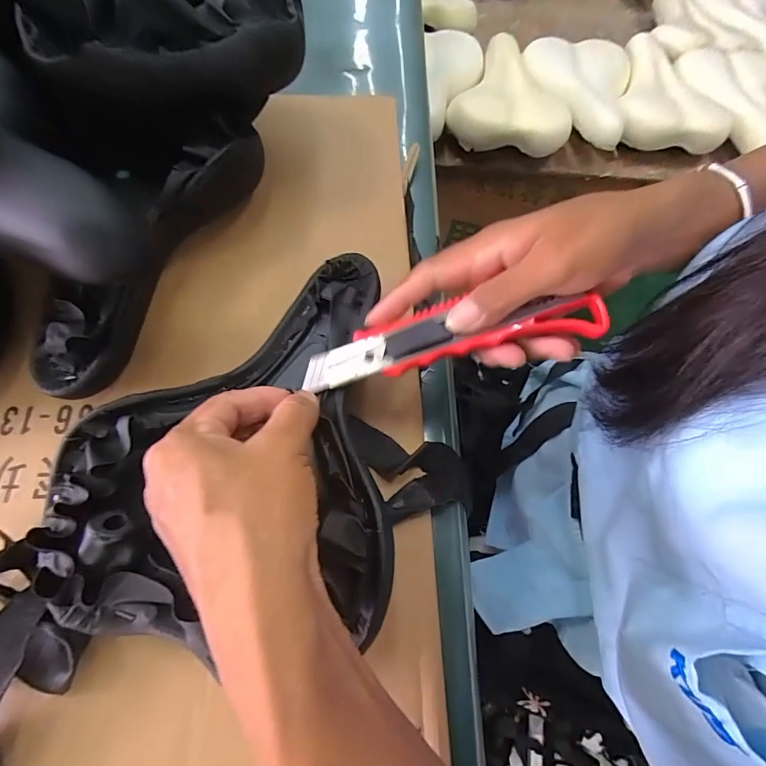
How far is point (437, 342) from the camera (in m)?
0.223
